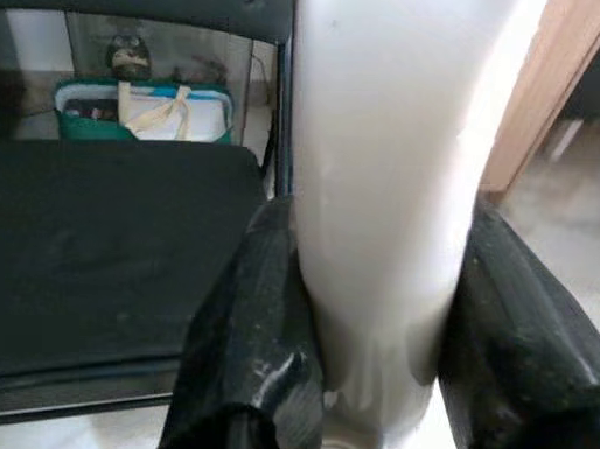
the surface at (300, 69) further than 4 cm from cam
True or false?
true
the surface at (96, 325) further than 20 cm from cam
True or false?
true
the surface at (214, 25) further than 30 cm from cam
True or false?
true
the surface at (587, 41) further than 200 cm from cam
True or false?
false
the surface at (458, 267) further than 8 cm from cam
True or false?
false
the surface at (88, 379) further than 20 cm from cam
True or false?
true
